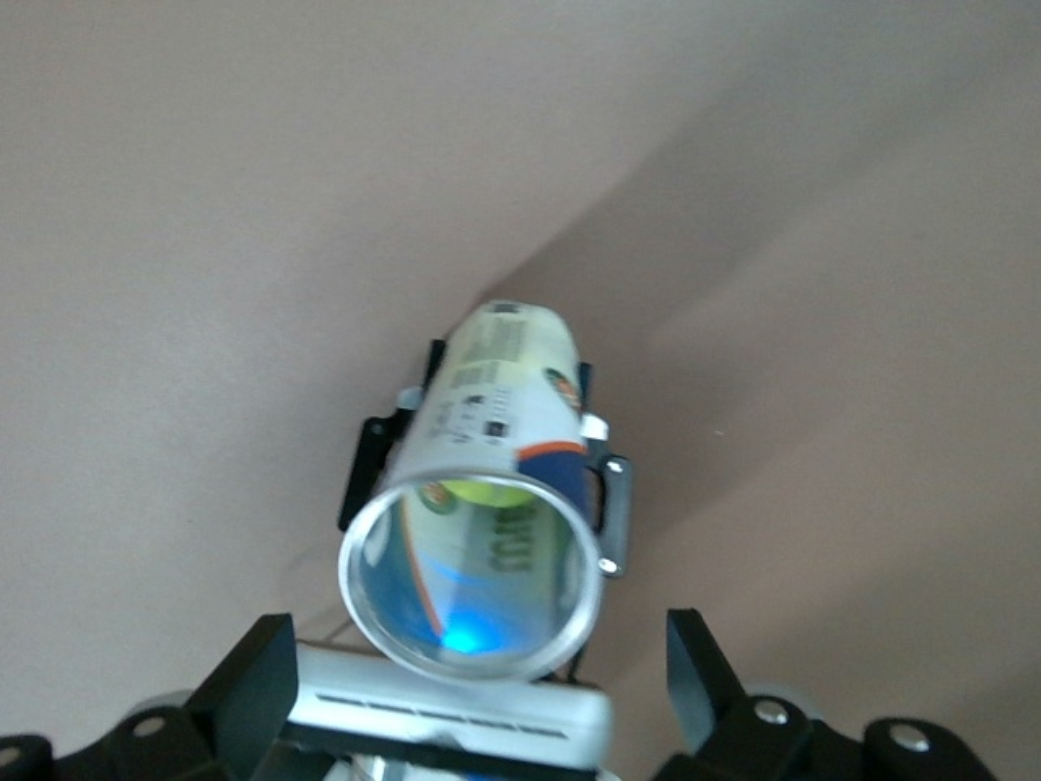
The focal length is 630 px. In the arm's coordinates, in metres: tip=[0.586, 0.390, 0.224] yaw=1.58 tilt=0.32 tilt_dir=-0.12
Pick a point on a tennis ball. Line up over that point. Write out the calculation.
Tennis ball: pixel (493, 500)
Going straight down, the gripper lands at: (516, 332)
Offset right in the picture ~ -0.005 m
Offset up in the picture ~ -0.033 m
Picture right, in the arm's axes = (cos(yaw), sin(yaw)) = (cos(1.58), sin(1.58)) = (-0.009, 1.000)
Picture up, in the arm's axes = (-sin(yaw), cos(yaw)) = (-1.000, -0.009)
Move = offset right * picture right + offset up * picture up = -0.005 * (-0.009, 1.000) + (-0.033) * (-1.000, -0.009) = (0.033, -0.005) m
New position = tip + move = (0.586, 0.390) + (0.033, -0.005) = (0.619, 0.385) m
Length of the move = sqrt(0.033**2 + (-0.005)**2) = 0.033 m
Lined up already (within 0.02 m)? 0.033 >= 0.02, so no
